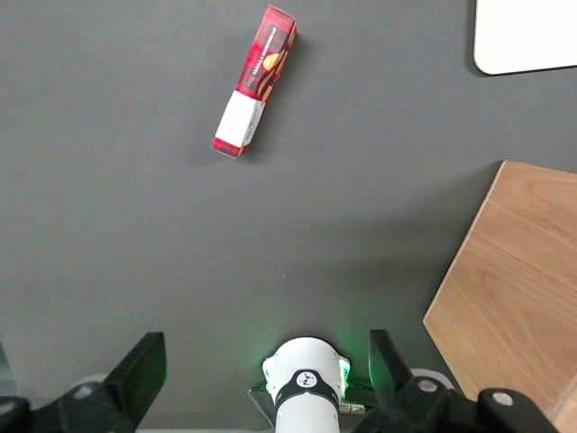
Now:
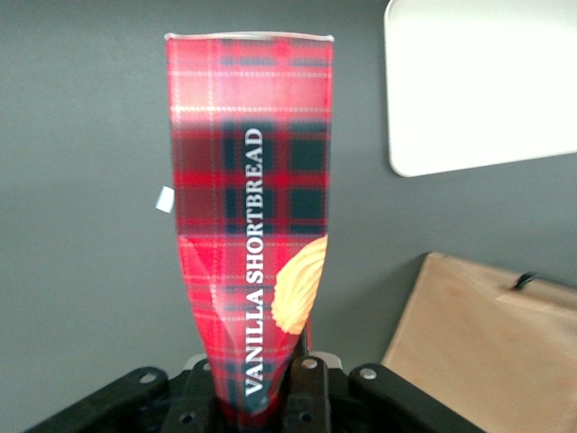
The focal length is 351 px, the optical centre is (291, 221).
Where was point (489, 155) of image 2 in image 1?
out of view
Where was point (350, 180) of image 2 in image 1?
[431, 76]
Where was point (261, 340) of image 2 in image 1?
out of view
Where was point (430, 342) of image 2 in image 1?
[501, 236]
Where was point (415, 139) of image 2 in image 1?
[503, 34]
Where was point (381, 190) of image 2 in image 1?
[462, 88]
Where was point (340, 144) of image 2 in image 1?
[425, 37]
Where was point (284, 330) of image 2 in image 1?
moved
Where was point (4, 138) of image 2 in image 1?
[129, 18]
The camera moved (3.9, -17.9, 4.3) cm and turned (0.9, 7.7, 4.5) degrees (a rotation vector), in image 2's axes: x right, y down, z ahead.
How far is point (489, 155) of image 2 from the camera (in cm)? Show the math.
Match in image 1: out of view, so can't triangulate
Estimated depth ≈ 57.2 cm
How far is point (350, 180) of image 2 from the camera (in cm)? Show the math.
Match in image 1: (431, 76)
Lens distortion: small
Without the rotation = (431, 76) rotated by (-0.9, -7.7, -4.5) degrees = (367, 80)
Parallax in y = 80 - 180 = -100 px
Pixels from centre = 80 - 221 = -141 px
Depth = (focal length × move down - pixels from centre × move ahead) / parallax = (351 × (-17.9) - (-141) × 4.3) / (-100) = (-6282.9 - (-606.3)) / (-100) = -5676.6 / (-100) = 56.8 cm
